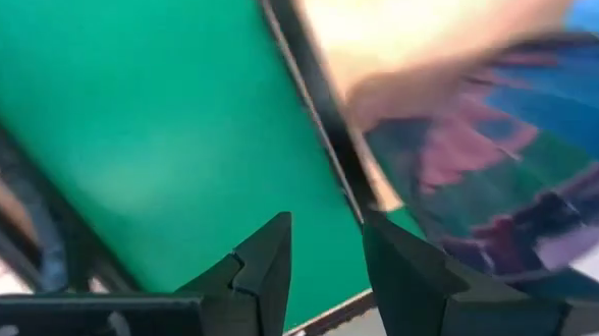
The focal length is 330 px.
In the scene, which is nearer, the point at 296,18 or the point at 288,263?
the point at 288,263

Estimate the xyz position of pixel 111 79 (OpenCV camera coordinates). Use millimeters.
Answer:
(-161, -75, 280)

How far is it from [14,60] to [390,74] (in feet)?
1.002

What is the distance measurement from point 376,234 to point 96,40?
11.35 inches

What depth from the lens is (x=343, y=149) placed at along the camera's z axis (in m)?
0.279

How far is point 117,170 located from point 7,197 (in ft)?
0.312

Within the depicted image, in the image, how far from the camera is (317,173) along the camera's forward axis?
1.066ft

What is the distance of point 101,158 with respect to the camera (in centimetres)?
29.9

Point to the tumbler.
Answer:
[500, 186]

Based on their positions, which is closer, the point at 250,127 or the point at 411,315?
the point at 411,315

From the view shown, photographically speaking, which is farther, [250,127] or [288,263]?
[250,127]

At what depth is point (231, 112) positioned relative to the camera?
299 millimetres

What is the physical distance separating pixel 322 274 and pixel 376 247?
286 millimetres

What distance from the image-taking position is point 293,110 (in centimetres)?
30.4

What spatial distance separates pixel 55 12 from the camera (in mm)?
261

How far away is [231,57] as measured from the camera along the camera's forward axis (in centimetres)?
28.5

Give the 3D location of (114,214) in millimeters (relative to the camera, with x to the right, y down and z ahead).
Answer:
(-178, 45, 316)

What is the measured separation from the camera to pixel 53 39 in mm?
266
